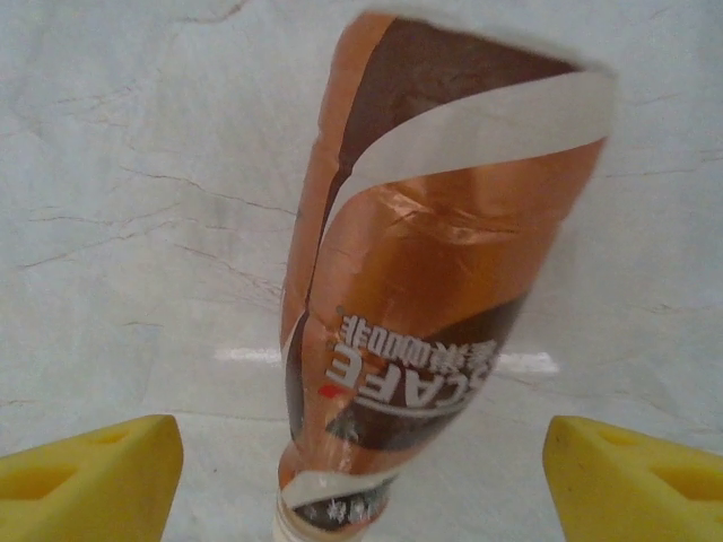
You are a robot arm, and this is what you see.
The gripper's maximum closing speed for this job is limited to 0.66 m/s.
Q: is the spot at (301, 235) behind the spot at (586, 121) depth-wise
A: yes
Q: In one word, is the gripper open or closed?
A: Open
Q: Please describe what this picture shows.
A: A bottle in a brown, orange and white coffee wrapper lies on a pale, veined surface, with two yellow gripper fingers visible at the lower edges of the view.
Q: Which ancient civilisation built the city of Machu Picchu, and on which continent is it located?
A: The Inca civilisation built Machu Picchu, which is located in South America.
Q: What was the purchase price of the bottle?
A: The photo cannot show that.
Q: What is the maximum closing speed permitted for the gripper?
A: 0.66 m/s
